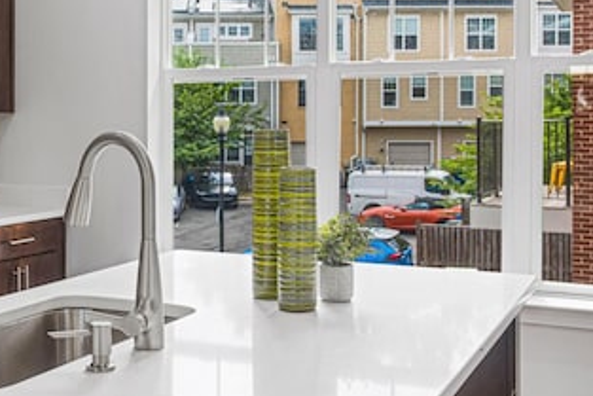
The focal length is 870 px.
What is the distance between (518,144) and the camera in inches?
136

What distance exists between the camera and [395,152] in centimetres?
366

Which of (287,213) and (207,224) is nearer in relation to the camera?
(287,213)

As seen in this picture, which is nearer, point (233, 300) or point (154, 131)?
point (233, 300)

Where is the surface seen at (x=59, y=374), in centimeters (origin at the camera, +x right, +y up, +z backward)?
(-39, -29, -141)

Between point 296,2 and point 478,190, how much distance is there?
3.64 ft

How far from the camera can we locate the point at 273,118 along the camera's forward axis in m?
3.88

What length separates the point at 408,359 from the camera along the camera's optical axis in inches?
62.1

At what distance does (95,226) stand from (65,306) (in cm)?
223

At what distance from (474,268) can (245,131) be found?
1155 millimetres

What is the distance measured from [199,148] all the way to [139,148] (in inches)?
98.5

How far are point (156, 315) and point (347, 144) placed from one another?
2.24 meters

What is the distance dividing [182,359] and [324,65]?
7.79 feet

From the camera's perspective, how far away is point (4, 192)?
4.29m

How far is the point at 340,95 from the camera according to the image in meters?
3.71

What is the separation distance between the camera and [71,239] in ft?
13.9

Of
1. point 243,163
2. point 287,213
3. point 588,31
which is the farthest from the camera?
point 243,163

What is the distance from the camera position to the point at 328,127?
3748 millimetres

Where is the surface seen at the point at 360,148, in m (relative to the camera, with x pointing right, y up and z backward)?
(0.27, 0.21, -3.72)

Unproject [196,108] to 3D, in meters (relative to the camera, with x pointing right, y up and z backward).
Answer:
(-0.47, 0.42, -4.03)

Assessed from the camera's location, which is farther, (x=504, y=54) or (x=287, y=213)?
(x=504, y=54)

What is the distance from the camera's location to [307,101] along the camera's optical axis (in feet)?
12.4

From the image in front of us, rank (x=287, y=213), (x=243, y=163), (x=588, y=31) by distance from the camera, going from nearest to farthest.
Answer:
(x=287, y=213) → (x=588, y=31) → (x=243, y=163)
